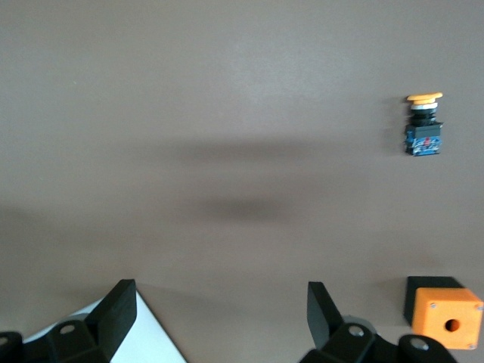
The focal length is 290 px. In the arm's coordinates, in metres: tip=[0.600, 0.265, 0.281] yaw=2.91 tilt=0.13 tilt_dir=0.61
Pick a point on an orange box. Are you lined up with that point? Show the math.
Orange box: at (447, 321)
Spot straight below the gripper: (251, 181)
Error right in the picture ≈ 0.284 m
Error up in the picture ≈ -0.197 m
Picture right, in the arm's axes = (cos(yaw), sin(yaw)) = (cos(2.91), sin(2.91)) = (-0.973, 0.230)
Picture up, in the arm's axes = (-sin(yaw), cos(yaw)) = (-0.230, -0.973)
Move = error right × picture right + error up × picture up = 0.284 × (-0.973, 0.230) + (-0.197) × (-0.230, -0.973) = (-0.231, 0.257) m
New position = tip + move = (0.600, 0.265) + (-0.231, 0.257) = (0.369, 0.522) m
Length of the move = √((-0.231)² + 0.257²) = 0.346 m
Lined up (within 0.02 m)? 0.346 ≥ 0.02, so no
